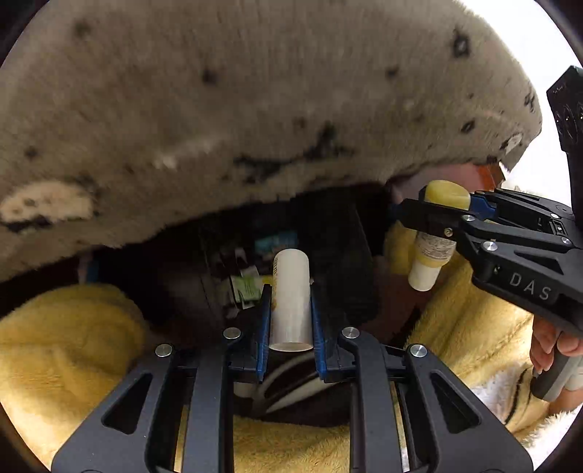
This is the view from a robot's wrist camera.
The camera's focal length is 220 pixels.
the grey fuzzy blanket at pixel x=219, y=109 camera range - 9 centimetres
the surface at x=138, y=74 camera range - 5 centimetres
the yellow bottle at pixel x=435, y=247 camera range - 12 centimetres
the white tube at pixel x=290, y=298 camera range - 10 centimetres
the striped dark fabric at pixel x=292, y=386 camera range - 27 centimetres
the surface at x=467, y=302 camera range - 23 centimetres
